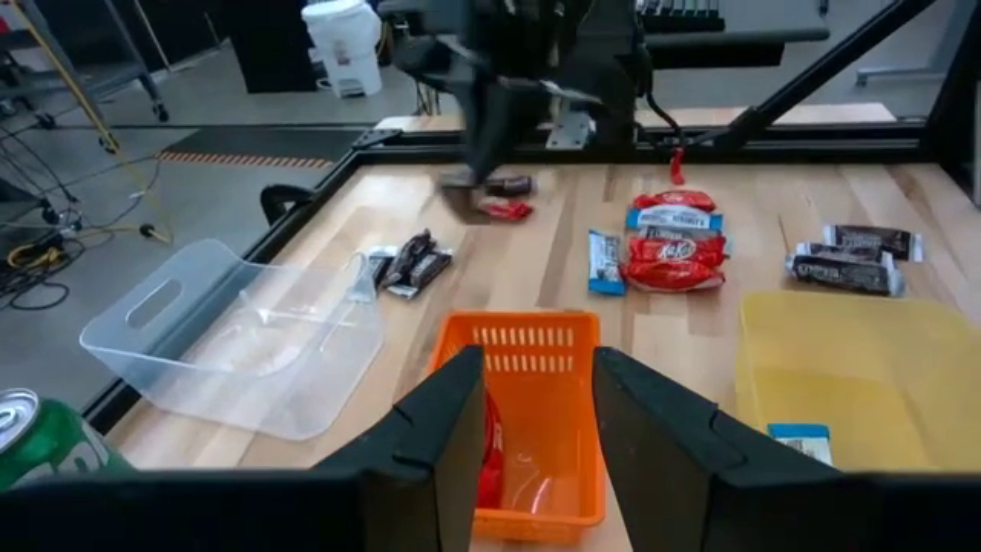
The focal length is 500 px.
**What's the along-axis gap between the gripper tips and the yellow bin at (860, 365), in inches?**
About 8.3 in, forward only.

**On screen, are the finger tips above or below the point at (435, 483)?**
In the 2D image, the finger tips are above the point at (435, 483).

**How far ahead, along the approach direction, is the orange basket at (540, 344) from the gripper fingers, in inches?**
That'd be 9.3 in.

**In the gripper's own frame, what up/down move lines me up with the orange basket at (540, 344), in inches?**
For the arm to point straight at the orange basket at (540, 344), its up/down shift in the gripper frame is 4.6 in down.

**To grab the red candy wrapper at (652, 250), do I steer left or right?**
Right, that's it.

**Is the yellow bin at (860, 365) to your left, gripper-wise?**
no

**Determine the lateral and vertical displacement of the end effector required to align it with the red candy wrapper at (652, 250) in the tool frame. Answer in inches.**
Move the gripper 5.5 in right and 3.1 in down.

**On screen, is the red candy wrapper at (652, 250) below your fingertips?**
No.

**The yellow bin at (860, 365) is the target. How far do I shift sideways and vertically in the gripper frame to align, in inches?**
The sideways and vertical offset from the gripper's axis to the yellow bin at (860, 365) is 9.8 in right and 4.7 in down.

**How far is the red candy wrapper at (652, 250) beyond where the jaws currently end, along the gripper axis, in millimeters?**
Looks like 360 mm.

